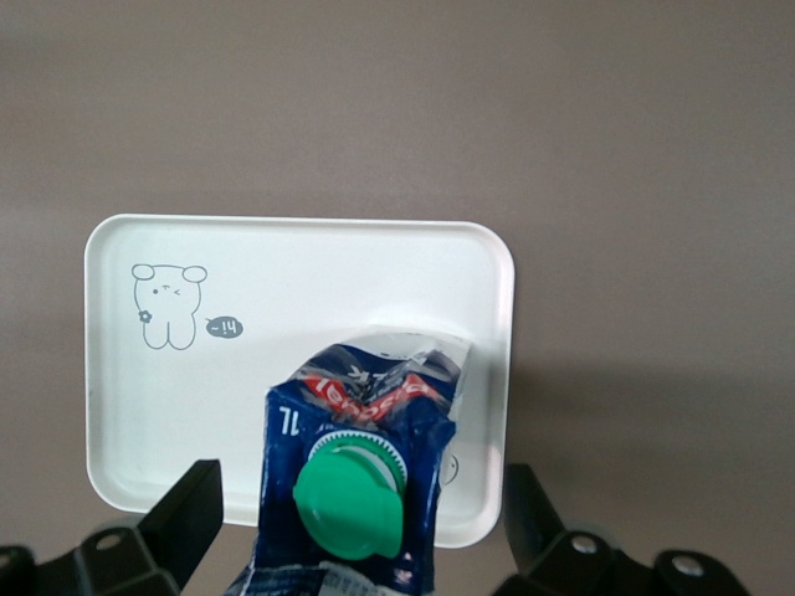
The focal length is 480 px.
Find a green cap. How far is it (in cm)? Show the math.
Pixel: (349, 489)
Endpoints: (344, 558), (354, 431)
Apparent span = √((354 - 344)² + (558 - 431)²) = 127 px
Actual span ≈ 3.2 cm
Distance = focal length × actual span / apparent span = 480 × 3.2 / 127 = 12.1 cm
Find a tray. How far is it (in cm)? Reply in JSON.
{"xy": [263, 291], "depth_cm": 34.1}
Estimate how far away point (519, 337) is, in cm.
32.2
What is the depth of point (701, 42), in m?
0.299
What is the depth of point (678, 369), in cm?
31.1
